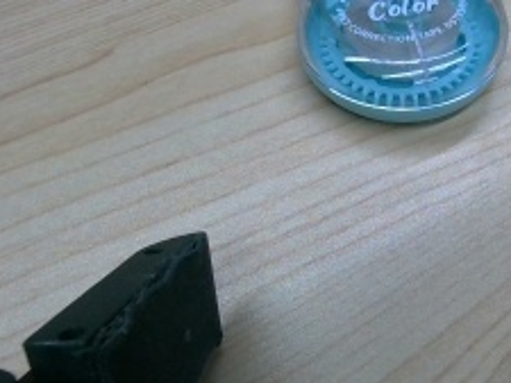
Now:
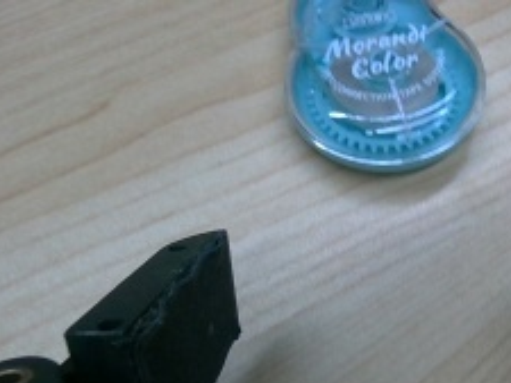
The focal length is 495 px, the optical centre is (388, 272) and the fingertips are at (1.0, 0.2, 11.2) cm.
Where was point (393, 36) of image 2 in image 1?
out of view
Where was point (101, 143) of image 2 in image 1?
[103, 90]
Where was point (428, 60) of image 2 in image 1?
[448, 5]
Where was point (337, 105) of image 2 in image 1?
[352, 51]
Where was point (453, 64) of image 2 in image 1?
[473, 15]
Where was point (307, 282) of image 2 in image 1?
[319, 231]
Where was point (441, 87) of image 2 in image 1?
[461, 36]
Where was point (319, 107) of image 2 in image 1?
[332, 56]
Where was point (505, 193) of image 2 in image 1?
out of view
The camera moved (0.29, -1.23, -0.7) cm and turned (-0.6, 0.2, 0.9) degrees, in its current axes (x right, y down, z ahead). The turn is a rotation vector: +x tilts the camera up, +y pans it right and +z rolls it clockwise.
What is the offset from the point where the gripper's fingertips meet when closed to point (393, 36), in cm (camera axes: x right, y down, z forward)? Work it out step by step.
Match in image 1: out of view, so can't triangulate
Depth ≈ 12.8 cm
Right of the camera = (x - centre x) · depth / focal length = (393 - 388) · 12.8 / 495 = 0.1 cm
Down from the camera = (y - centre y) · depth / focal length = (36 - 272) · 12.8 / 495 = -6.1 cm
From the fingertips = (right, down, depth) - fingertips = (0.1, -6.1, 12.8) - (1.0, 0.2, 11.2) = (-0.9, -6.3, 1.6) cm
If I closed now, would that point be between the fingertips? no
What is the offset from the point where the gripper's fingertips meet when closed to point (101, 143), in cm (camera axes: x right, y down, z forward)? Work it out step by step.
Match in image 1: (103, 90)
Lens distortion: small
With the camera's turn undone = (103, 90) rotated by (0.6, -0.2, -0.9) degrees = (97, 88)
Parallax in y = 88 - 143 = -55 px
Pixels from centre = 88 - 272 = -184 px
Depth = (focal length · move down - pixels from centre · move ahead) / parallax = (495 · (-1.23) - (-184) · (-0.7)) / (-55) = (-608.85 - 128.8) / (-55) = -737.65 / (-55) = 13.4 cm
Right of the camera = (x - centre x) · depth / focal length = (101 - 388) · 13.4 / 495 = -7.8 cm
Down from the camera = (y - centre y) · depth / focal length = (143 - 272) · 13.4 / 495 = -3.5 cm
From the fingertips = (right, down, depth) - fingertips = (-7.8, -3.5, 13.4) - (1.0, 0.2, 11.2) = (-8.8, -3.7, 2.2) cm
If I closed now, would that point be between the fingertips? no
